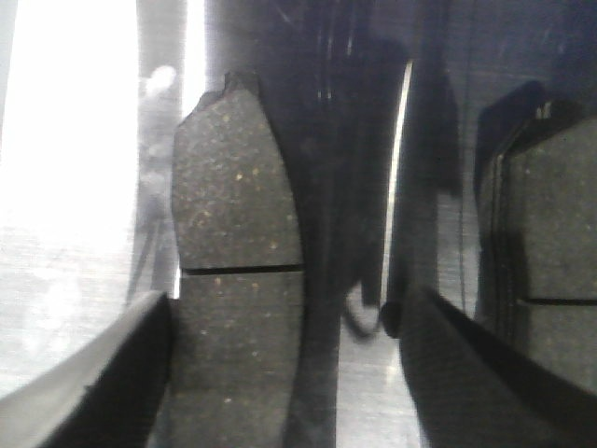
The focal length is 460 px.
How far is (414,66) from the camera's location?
139 millimetres

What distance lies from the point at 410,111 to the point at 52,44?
10.7 cm

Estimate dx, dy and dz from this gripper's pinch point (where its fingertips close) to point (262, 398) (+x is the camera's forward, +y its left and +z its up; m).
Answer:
(0.000, 0.006, -0.020)

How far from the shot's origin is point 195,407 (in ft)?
0.39

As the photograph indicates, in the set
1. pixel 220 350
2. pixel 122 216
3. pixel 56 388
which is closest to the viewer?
pixel 56 388

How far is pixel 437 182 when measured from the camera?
0.14 m

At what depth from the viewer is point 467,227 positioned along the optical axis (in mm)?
135

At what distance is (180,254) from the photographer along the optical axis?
12.6 cm

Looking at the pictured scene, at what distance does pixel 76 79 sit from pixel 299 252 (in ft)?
0.27

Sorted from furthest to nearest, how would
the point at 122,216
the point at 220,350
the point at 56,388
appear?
the point at 122,216 > the point at 220,350 > the point at 56,388

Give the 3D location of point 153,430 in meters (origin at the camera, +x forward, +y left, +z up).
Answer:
(0.117, 0.033, -0.057)

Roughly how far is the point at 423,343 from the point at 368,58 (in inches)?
3.27

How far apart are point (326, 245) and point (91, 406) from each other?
73mm

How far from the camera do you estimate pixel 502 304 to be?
13.1 cm

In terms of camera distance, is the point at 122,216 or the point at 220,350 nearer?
the point at 220,350

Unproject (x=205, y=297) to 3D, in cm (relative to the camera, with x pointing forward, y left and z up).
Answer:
(12.3, 2.2, -2.5)

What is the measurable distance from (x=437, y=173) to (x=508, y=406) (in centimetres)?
7.3

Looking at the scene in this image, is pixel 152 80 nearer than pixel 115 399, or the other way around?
pixel 115 399

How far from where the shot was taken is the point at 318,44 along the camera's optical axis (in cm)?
14.7

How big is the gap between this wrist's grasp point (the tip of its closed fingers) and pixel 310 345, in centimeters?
1.8

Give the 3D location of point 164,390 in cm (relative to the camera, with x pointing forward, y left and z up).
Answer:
(11.9, 3.1, -4.7)

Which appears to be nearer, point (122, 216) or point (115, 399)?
point (115, 399)

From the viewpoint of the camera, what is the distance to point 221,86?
13.8 cm

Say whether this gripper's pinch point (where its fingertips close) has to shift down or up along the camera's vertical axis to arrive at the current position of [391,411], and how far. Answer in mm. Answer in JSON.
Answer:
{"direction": "down", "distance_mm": 33}

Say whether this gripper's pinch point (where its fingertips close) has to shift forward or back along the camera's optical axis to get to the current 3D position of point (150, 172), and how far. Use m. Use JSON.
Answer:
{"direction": "forward", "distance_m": 0.023}

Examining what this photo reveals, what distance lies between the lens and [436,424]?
0.369ft

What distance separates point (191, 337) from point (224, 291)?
14 millimetres
